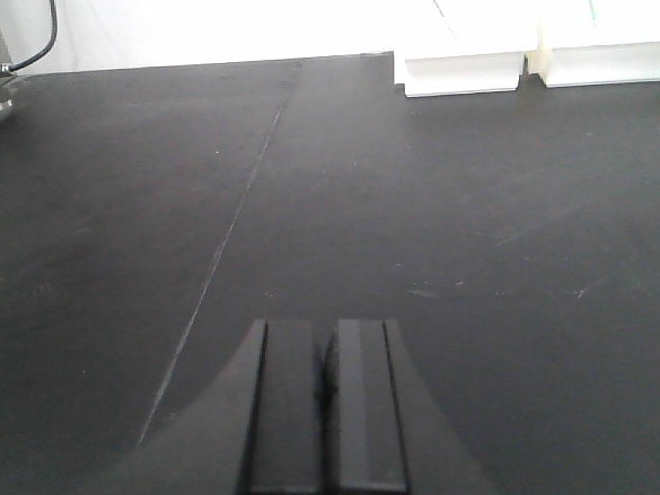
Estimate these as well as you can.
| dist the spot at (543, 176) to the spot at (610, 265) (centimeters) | 12.9 |
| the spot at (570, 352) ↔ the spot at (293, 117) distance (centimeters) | 43.9 |
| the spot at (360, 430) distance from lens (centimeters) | 8.3 |
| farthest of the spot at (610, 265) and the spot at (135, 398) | spot at (610, 265) |
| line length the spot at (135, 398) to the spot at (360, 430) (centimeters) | 25.5 |
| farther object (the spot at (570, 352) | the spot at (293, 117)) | spot at (293, 117) |
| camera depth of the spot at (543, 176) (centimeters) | 46.7 |
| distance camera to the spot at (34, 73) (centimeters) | 88.9 |
